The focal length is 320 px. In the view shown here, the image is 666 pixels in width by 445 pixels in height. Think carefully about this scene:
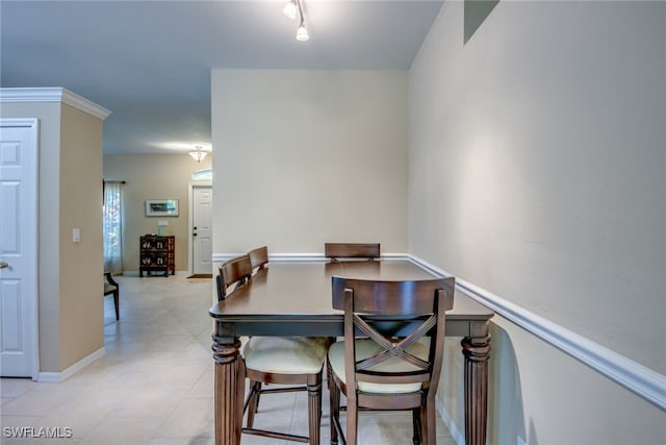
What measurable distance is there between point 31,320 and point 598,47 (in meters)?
3.57

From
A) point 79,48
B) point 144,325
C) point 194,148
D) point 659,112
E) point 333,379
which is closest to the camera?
point 659,112

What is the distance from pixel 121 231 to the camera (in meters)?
6.95

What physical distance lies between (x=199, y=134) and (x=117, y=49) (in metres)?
2.81

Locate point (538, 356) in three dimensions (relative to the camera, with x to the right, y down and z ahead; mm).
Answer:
(711, 465, 1117)

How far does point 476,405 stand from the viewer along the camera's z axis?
1.23m

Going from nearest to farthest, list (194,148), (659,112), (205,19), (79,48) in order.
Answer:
(659,112), (205,19), (79,48), (194,148)

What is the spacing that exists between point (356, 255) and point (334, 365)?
1336mm

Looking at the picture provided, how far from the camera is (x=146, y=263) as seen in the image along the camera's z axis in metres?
6.70

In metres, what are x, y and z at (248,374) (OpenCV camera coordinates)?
(-0.38, 0.69, 1.46)

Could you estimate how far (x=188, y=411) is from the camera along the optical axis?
2.05 metres

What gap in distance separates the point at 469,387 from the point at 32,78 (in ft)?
14.4

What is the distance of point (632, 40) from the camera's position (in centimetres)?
76

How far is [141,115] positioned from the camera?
4305mm

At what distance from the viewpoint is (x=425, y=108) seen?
2418 mm

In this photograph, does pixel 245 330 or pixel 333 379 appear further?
pixel 333 379

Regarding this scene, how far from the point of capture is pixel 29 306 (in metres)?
2.43

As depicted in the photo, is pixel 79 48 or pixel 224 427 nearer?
pixel 224 427

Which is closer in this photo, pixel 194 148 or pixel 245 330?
pixel 245 330

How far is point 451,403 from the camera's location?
193cm

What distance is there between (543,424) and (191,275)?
6.85 m

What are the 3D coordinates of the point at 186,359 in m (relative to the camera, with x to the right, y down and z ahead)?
(-1.27, 1.18, 2.80)

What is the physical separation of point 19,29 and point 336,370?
3.14 meters
